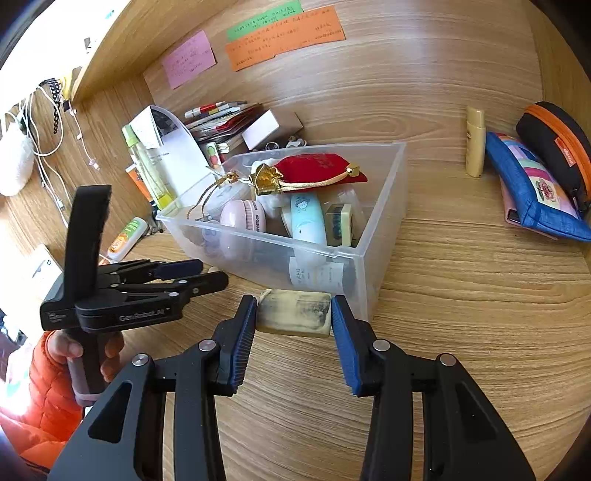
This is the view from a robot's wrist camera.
### Work out whether point (x=258, y=63) or the bin located at (x=384, y=207) is the more distant one. Answer in a sentence.
That's point (x=258, y=63).

### what is distance of point (x=191, y=100) to the camera
Tell me briefly.
About 38.9cm from the camera.

### Work out how far the eraser block located at (x=293, y=313) is from the camera's viewpoint. Answer in a sentence.
The camera is 11.4cm from the eraser block located at (x=293, y=313).

### Identify whichever of point (x=265, y=90) and point (x=467, y=115) lies farther from the camera. Answer in a sentence.
That's point (x=265, y=90).

